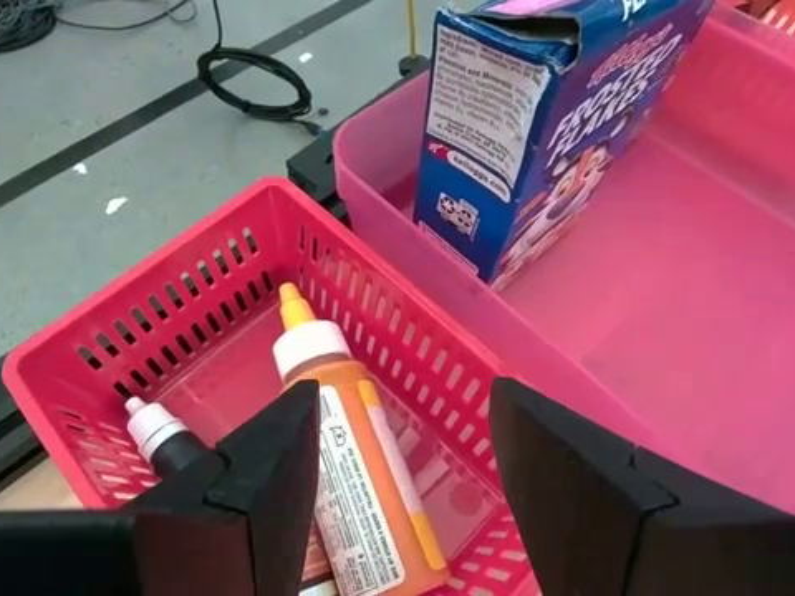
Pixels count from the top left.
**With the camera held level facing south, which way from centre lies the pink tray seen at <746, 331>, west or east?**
West

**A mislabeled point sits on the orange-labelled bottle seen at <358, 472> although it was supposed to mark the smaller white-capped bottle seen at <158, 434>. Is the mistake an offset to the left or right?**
Right

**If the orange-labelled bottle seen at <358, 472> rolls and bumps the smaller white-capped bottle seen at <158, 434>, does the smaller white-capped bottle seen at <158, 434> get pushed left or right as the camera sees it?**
Left

